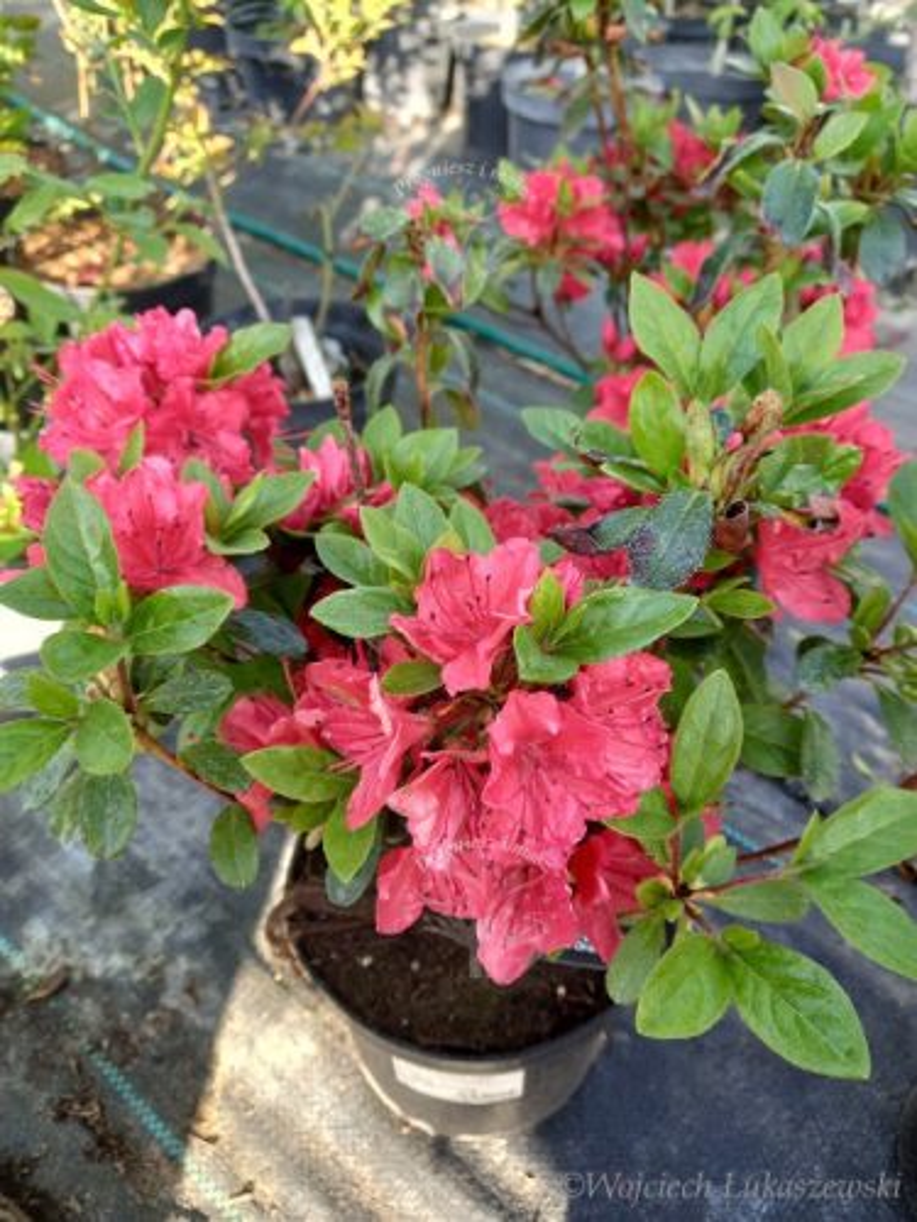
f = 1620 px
Seen from the camera, of the black plastic pot at (453, 1074) and the pink flower cluster at (487, 763) the further one is the black plastic pot.
Side to side, the width of the pink flower cluster at (487, 763) is about 130 mm.
